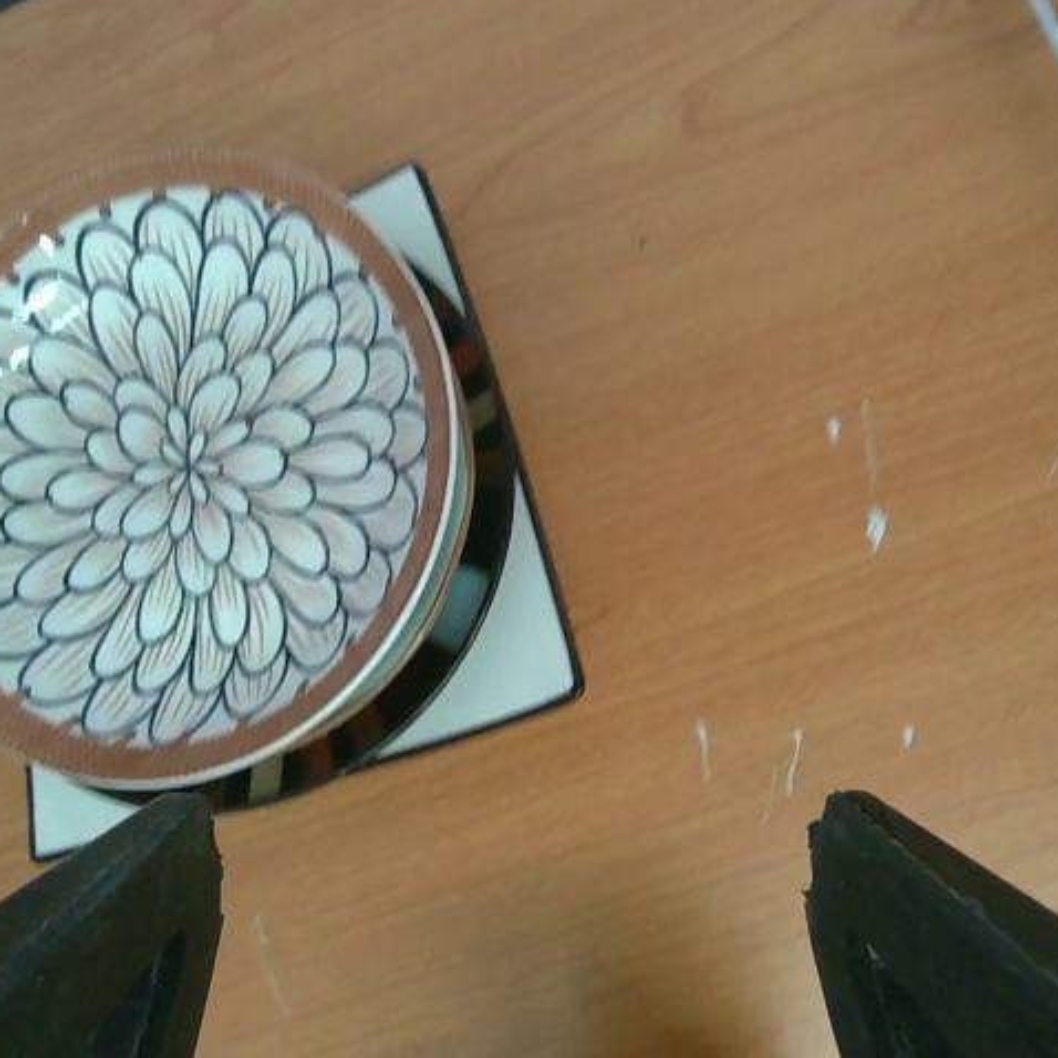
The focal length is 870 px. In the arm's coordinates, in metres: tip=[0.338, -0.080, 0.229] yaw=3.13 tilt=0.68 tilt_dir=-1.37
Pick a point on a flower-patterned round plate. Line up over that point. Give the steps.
Flower-patterned round plate: pixel (178, 481)
Where the gripper would land: (617, 768)
Error right in the picture ≈ -0.144 m
Error up in the picture ≈ 0.097 m
Picture right, in the arm's axes = (cos(yaw), sin(yaw)) = (cos(3.13), sin(3.13)) = (-1.000, 0.012)
Picture up, in the arm's axes = (-sin(yaw), cos(yaw)) = (-0.012, -1.000)
Move = error right × picture right + error up × picture up = -0.144 × (-1.000, 0.012) + 0.097 × (-0.012, -1.000) = (0.143, -0.099) m
Target = tip + move = (0.338, -0.080) + (0.143, -0.099) = (0.481, -0.179) m
Distance to move = √(0.143² + (-0.099)²) = 0.174 m
Lined up already (within 0.02 m)? 0.174 ≥ 0.02, so no
